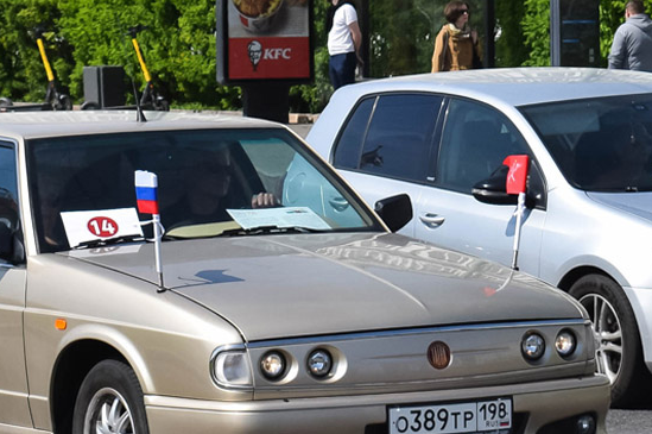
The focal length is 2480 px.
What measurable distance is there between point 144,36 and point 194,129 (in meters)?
24.4

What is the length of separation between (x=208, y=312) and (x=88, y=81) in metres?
21.2

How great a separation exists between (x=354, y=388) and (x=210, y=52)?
2470cm

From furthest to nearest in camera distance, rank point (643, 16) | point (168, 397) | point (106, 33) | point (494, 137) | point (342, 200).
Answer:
point (106, 33) > point (643, 16) > point (494, 137) > point (342, 200) > point (168, 397)

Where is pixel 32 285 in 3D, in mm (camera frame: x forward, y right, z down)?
(8474, -1006, 237)

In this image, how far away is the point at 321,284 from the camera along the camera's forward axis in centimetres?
810

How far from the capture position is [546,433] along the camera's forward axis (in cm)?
819

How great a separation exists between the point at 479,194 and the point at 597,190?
0.56 m

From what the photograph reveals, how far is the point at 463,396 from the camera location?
8011 millimetres

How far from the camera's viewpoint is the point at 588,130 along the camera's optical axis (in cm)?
1169

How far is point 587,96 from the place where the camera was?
1191cm

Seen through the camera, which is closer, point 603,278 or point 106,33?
point 603,278

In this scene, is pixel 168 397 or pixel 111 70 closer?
pixel 168 397

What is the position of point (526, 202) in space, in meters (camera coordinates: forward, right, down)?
(11.43, 0.92, -0.07)

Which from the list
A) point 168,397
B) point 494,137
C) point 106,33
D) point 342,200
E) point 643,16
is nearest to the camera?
point 168,397

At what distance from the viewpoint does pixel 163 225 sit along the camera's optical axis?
8.79 metres

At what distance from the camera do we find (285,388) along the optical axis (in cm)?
778

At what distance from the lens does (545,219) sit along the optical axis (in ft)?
37.0

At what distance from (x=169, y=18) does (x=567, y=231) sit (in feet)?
73.6

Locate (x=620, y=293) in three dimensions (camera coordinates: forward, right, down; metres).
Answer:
(10.80, 1.27, 0.33)

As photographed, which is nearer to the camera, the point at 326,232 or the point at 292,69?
the point at 326,232

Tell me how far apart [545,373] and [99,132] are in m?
1.95

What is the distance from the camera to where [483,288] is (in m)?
8.30
